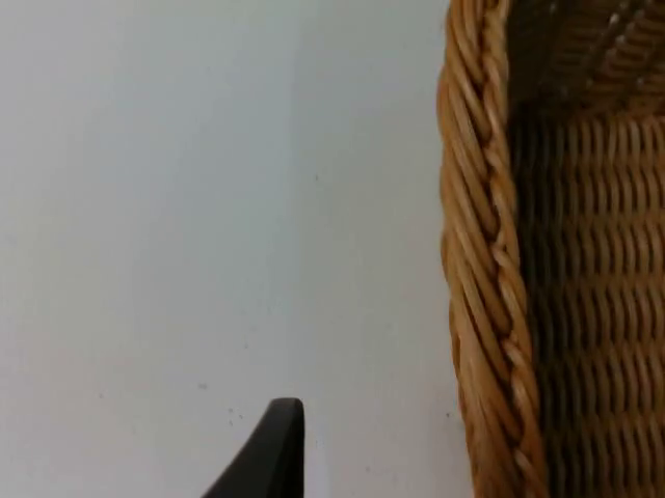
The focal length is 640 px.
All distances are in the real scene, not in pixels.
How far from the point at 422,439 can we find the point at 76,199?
0.13 meters

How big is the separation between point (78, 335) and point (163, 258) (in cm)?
3.2

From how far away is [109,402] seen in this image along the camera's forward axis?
0.598 feet

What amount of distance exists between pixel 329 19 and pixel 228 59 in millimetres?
37

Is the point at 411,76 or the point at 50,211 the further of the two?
the point at 411,76

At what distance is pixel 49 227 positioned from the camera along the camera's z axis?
0.605 feet

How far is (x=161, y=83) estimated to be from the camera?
198mm

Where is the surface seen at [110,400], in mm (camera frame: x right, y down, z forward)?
(-64, 40, 182)

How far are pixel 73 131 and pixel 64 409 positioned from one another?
0.265 ft

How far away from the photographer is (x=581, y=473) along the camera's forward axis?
0.693 ft

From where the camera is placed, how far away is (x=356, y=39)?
21.2 cm

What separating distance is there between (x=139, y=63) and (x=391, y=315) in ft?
0.36

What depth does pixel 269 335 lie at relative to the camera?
7.62 inches

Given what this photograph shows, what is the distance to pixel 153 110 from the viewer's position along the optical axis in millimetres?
196

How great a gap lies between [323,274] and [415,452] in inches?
2.43

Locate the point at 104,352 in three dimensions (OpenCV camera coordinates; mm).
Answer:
(-66, 26, 184)

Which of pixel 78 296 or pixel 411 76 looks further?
pixel 411 76

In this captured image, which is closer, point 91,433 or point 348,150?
point 91,433

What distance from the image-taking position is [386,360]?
199 mm

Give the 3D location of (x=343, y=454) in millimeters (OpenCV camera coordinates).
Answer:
(2, 59, 193)

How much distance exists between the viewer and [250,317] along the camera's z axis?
193 mm
